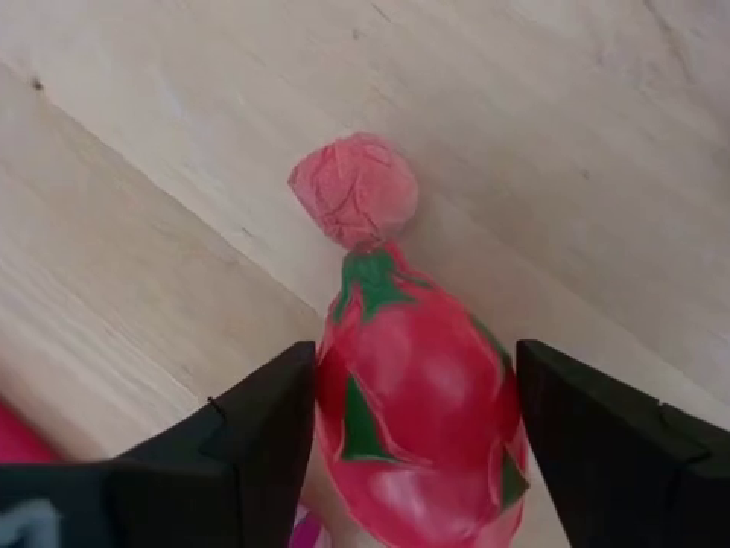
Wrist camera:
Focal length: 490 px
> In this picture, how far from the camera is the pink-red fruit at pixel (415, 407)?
87 mm
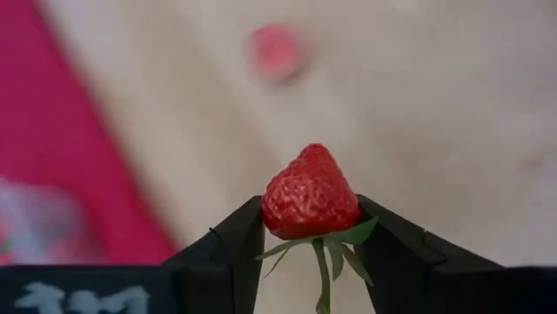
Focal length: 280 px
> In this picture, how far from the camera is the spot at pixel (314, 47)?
160 mm
